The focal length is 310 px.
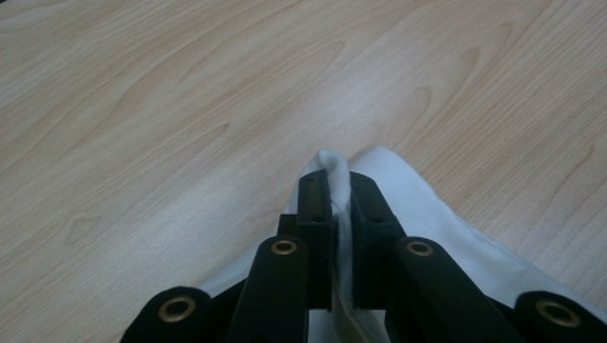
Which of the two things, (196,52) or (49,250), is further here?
(196,52)

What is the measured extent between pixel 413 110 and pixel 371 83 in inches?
1.27

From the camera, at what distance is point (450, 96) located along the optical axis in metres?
0.201

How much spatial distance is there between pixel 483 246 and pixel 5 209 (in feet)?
0.880

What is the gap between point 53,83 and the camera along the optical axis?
0.680 feet

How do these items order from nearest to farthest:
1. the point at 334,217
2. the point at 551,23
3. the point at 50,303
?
the point at 334,217 → the point at 50,303 → the point at 551,23

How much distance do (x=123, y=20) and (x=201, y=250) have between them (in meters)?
0.178

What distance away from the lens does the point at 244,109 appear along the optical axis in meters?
0.199

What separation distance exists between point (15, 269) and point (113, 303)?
0.197 ft

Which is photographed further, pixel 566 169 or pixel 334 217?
pixel 566 169

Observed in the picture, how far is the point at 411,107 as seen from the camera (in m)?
0.198

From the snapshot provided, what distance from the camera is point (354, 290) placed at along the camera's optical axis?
79mm

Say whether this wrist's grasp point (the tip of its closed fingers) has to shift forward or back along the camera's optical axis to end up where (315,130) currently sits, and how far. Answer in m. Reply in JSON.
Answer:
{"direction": "forward", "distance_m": 0.080}

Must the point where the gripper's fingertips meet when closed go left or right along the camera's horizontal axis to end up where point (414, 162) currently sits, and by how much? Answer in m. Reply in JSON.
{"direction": "right", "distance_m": 0.057}

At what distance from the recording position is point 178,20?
223mm

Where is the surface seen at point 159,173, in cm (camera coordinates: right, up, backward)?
(-8.6, -0.1, -18.6)

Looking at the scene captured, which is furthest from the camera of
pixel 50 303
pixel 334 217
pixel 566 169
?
pixel 566 169

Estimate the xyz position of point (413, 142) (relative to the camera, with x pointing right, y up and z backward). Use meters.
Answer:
(0.067, 0.018, -0.191)

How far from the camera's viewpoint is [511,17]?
22.1cm

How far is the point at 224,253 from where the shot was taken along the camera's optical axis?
17.0 cm

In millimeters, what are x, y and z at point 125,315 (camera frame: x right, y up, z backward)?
(-93, -75, -161)

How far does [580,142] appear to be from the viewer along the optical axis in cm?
18.9

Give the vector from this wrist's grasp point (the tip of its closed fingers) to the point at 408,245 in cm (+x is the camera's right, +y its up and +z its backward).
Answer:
(1.4, -0.9, 4.4)

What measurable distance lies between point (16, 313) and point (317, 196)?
0.182 m

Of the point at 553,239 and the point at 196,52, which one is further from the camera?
the point at 196,52

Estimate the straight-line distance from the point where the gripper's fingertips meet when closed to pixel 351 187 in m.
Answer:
0.019
